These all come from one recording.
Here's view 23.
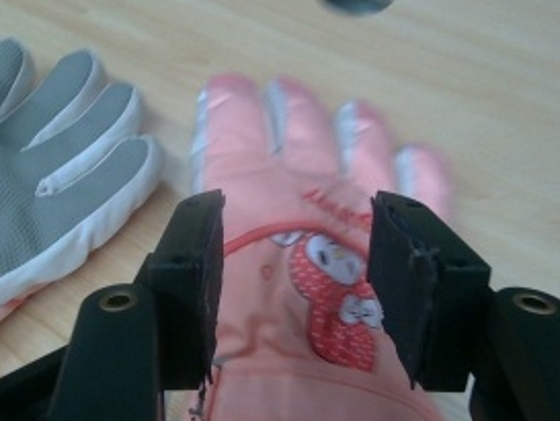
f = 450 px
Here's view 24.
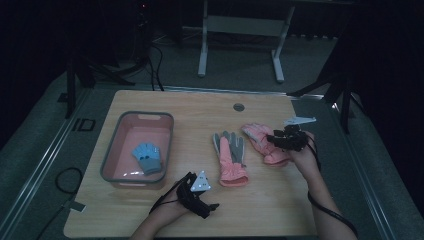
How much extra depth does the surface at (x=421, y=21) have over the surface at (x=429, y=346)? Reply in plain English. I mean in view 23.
Along the optical axis, the surface at (x=421, y=21) is offset behind the surface at (x=429, y=346) by 19.3 cm.
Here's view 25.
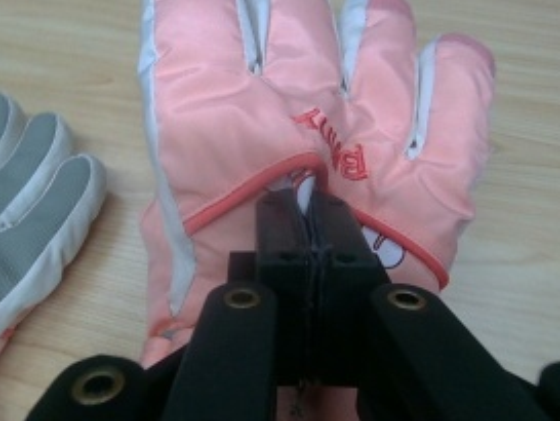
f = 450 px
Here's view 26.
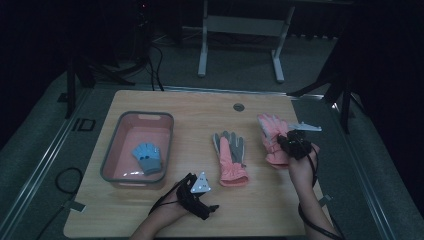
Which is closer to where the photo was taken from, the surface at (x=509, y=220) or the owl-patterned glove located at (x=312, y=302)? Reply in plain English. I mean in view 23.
Out of the surface at (x=509, y=220) and the owl-patterned glove located at (x=312, y=302), closest to the camera is the owl-patterned glove located at (x=312, y=302).
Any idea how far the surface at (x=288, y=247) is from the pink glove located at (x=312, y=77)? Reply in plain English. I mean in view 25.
The Euclidean distance from the surface at (x=288, y=247) to the pink glove located at (x=312, y=77) measures 7.4 cm.
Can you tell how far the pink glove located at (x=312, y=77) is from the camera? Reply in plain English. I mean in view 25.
In camera coordinates, the pink glove located at (x=312, y=77) has a depth of 14.1 cm.
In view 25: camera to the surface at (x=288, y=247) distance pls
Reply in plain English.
In camera coordinates, the surface at (x=288, y=247) has a depth of 8.6 cm.
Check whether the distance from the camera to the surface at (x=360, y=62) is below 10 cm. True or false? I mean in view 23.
false
